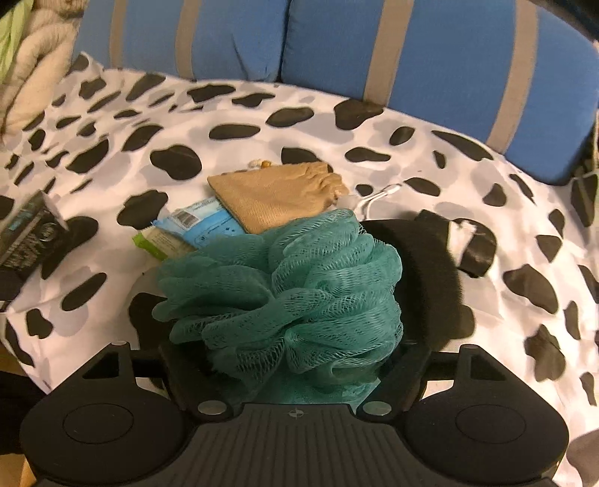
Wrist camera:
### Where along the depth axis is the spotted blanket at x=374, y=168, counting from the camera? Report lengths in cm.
Approx. 33.7 centimeters.

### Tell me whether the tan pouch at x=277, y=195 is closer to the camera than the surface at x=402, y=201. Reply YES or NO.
YES.

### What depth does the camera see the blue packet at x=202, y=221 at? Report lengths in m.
Approx. 0.226 meters.

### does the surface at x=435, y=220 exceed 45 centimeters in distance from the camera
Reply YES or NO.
NO.

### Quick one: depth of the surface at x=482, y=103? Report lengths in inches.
Approx. 12.4 inches.

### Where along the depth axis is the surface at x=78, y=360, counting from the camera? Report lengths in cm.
Approx. 17.6 centimeters.

